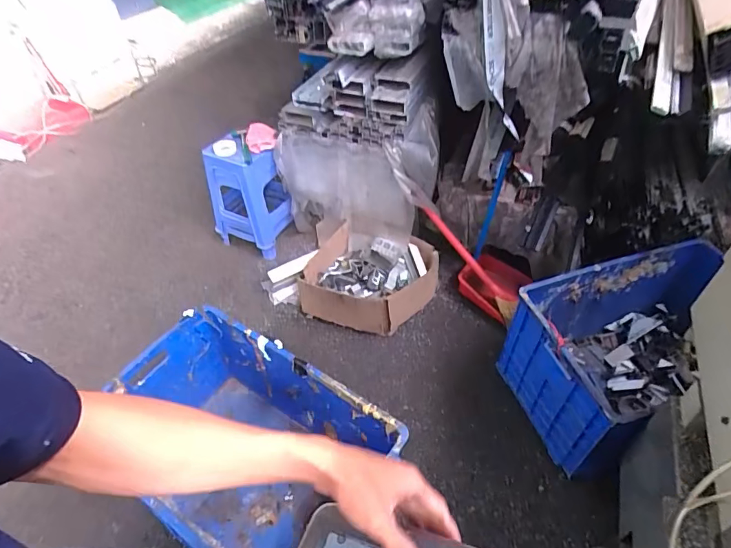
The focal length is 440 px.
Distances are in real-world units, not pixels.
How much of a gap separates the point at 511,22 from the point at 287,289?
1369mm

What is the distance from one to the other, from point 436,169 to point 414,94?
39.4 centimetres

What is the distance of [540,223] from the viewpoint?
179.9 cm

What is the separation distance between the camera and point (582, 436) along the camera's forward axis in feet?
4.318

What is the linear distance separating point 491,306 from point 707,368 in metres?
1.052

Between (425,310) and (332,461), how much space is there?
174.3 centimetres

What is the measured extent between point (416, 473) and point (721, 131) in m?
1.426

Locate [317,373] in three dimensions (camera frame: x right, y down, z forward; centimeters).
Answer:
(-14.0, 29.1, 127.5)

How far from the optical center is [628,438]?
4.204 ft

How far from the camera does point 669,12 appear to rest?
1656 mm

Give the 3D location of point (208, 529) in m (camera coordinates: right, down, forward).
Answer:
(-0.482, 0.786, 1.341)

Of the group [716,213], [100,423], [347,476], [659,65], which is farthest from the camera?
[716,213]

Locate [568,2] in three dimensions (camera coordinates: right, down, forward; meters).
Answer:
(0.609, -0.814, 1.304)

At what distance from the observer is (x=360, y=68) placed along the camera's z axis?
1758 millimetres

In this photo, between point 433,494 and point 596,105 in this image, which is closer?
point 433,494

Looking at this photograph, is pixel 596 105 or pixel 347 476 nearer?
pixel 347 476

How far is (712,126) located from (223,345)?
1719mm

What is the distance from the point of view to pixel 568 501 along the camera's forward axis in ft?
4.500

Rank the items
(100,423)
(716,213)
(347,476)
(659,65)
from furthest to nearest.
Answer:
1. (716,213)
2. (659,65)
3. (347,476)
4. (100,423)

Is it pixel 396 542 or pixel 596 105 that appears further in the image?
pixel 596 105

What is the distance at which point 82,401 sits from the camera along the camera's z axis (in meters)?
0.376

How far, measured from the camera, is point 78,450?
37.0cm

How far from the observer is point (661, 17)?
5.441 ft
